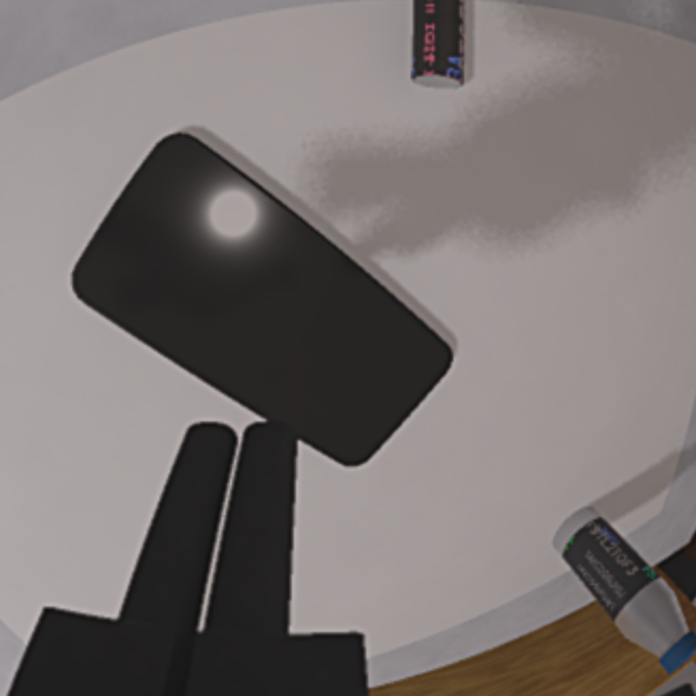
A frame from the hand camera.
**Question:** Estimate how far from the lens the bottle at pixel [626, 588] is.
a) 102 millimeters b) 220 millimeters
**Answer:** b

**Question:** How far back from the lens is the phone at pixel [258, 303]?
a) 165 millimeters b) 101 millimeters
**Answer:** a

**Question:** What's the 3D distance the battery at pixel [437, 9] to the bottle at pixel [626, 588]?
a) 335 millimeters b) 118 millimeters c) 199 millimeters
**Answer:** a

